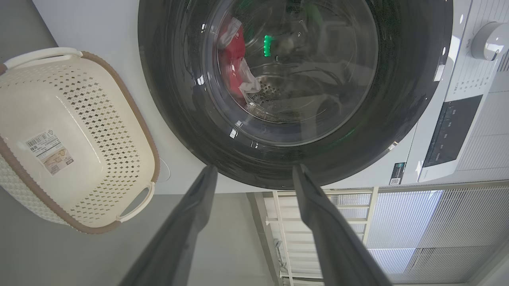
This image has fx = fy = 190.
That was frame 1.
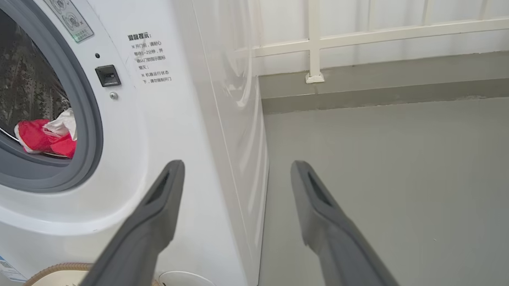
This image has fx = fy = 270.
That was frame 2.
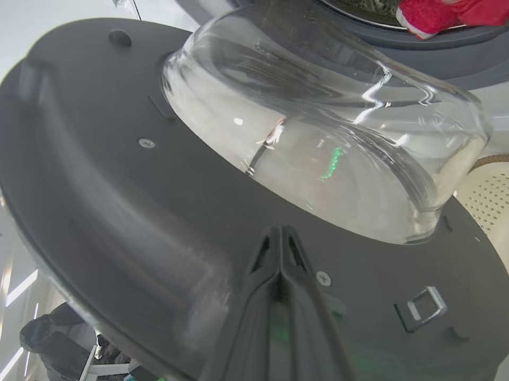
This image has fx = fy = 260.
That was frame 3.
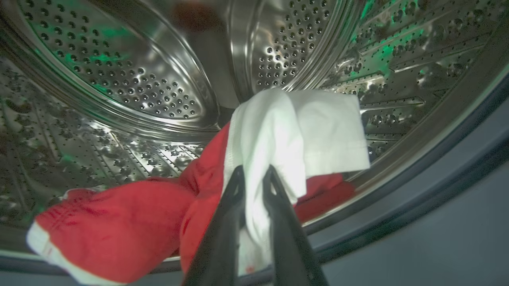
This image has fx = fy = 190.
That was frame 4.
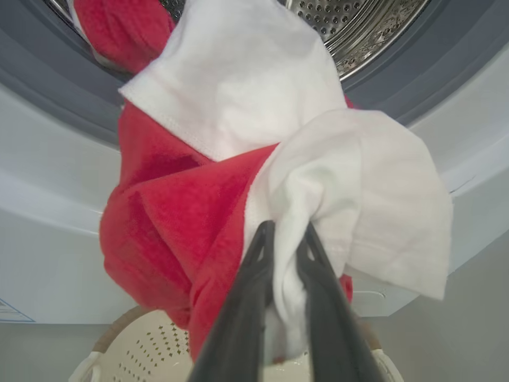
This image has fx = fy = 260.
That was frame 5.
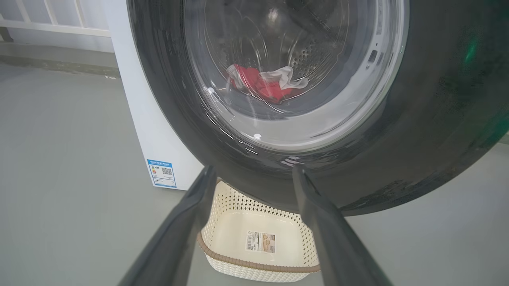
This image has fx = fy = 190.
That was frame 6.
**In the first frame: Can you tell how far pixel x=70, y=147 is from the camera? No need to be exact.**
16 inches or so.

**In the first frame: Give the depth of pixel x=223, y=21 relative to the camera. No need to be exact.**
It's 14 inches away.

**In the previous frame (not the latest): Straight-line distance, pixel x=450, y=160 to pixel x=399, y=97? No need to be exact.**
Estimated: 3 inches.

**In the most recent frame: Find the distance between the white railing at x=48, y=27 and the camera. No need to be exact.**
The depth is 35 inches.

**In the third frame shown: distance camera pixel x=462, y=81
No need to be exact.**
I'd estimate 12 inches.

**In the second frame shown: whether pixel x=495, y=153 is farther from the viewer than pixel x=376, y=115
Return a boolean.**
false

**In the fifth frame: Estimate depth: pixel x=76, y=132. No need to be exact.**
9 inches or so.

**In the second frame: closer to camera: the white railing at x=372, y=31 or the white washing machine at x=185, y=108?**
The white washing machine, I think.

